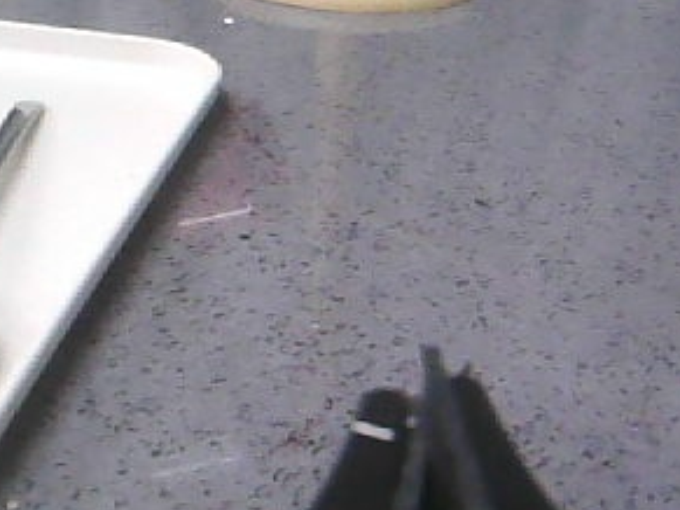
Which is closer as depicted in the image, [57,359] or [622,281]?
[57,359]

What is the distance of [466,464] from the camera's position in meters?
0.096

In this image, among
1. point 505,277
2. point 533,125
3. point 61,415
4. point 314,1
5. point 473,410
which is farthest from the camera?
point 314,1

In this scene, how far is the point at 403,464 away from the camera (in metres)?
0.096

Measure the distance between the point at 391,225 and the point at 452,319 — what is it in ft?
0.174

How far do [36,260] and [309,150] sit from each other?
0.111 metres

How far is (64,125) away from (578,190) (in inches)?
6.92

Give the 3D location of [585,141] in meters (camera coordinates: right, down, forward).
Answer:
(0.091, -0.042, 0.419)

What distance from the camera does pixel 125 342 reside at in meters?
0.288

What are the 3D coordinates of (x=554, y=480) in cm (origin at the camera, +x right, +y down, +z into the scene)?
(4.7, 4.9, 25.2)

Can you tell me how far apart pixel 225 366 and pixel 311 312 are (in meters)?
0.033

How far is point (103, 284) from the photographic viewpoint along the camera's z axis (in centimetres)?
31.2

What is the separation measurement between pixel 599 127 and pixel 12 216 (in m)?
0.217

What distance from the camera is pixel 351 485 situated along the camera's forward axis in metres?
0.093

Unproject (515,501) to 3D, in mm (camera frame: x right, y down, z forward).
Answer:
(13, 19, 90)

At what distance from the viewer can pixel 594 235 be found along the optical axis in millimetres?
353

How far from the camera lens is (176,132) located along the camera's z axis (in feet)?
1.203

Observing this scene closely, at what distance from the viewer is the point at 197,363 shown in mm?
282

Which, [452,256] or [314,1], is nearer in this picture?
[452,256]

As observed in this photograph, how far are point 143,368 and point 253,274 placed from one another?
0.051 m

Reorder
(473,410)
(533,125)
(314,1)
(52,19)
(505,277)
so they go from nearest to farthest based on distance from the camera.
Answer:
(473,410) < (505,277) < (533,125) < (52,19) < (314,1)

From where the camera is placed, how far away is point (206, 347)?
0.289 metres

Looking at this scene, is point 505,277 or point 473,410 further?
point 505,277
